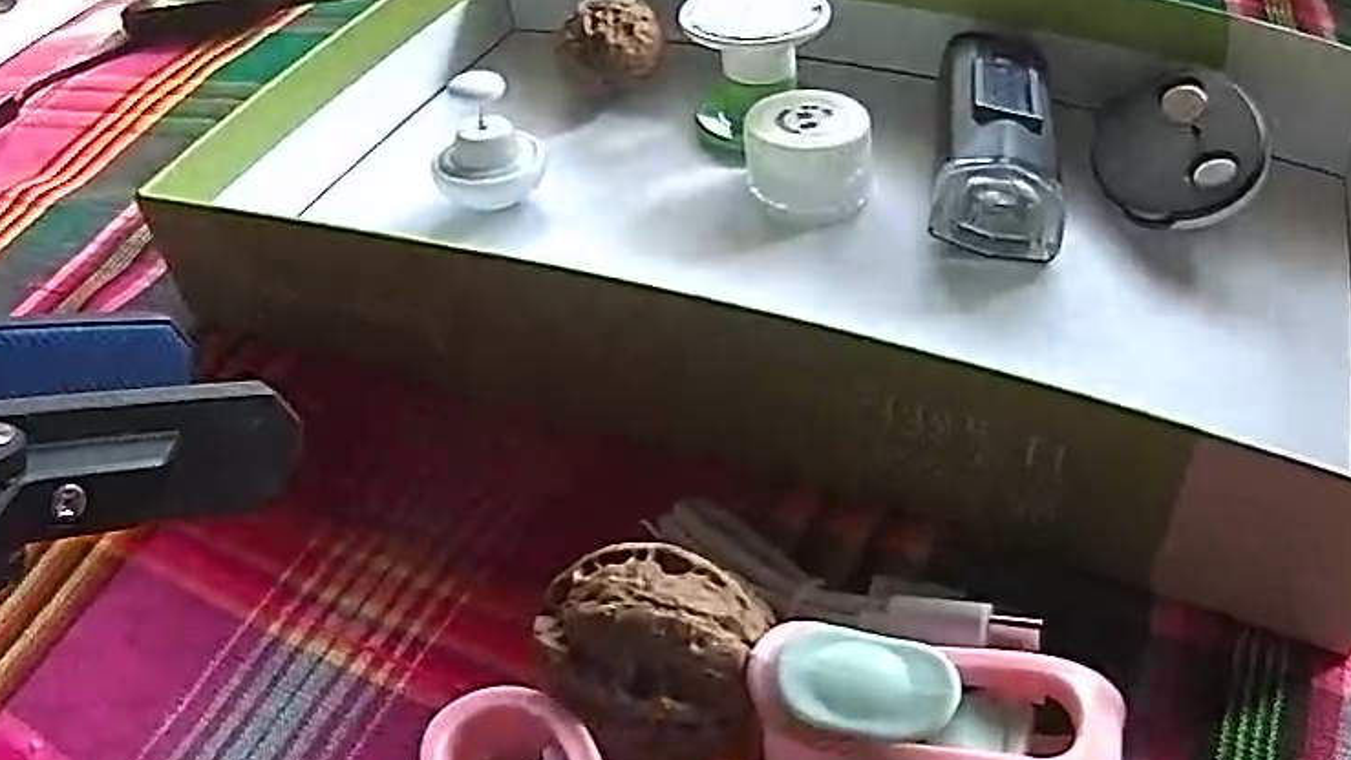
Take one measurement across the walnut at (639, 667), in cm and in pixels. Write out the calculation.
Actual size ≈ 2.9 cm
Edge pixels: (563, 701), (768, 610)
Size in pixels = sqrt((768 - 563)^2 + (701 - 610)^2) = 224 px
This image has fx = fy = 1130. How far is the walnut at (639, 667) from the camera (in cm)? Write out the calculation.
Depth = focal length * actual size / size in pixels = 1130 * 2.9 / 224 = 14.6 cm
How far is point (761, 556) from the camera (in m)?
0.163
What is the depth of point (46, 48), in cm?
41.5
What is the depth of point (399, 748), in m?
0.164
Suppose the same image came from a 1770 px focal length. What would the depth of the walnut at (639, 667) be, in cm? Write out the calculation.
Depth = focal length * actual size / size in pixels = 1770 * 2.9 / 224 = 22.9 cm
